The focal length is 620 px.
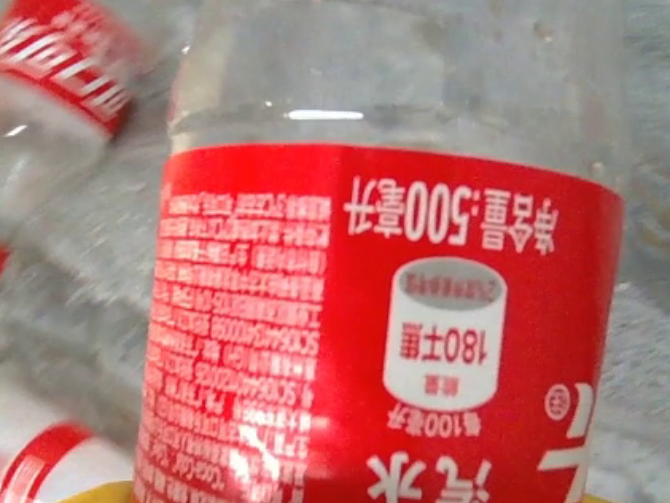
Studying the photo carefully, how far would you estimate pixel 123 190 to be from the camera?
11.54 inches

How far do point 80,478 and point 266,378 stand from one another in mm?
181

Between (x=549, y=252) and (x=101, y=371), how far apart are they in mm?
243

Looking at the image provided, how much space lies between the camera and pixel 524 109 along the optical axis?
0.067m

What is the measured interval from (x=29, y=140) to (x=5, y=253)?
5.0cm

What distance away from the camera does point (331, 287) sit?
0.196ft

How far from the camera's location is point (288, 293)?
61 millimetres

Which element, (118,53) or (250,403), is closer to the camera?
(250,403)

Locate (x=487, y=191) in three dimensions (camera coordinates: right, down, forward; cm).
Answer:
(1.5, -0.6, 6.0)

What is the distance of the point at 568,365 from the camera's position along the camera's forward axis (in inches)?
2.46

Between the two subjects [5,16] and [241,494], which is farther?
[5,16]

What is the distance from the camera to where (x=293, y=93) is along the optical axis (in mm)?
68

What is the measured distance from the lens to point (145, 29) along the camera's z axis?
0.291 metres

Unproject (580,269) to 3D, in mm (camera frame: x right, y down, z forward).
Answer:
(25, 2, 64)

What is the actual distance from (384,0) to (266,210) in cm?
2.9

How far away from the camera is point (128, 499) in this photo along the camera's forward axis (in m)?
0.081

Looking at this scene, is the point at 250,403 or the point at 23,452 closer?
the point at 250,403
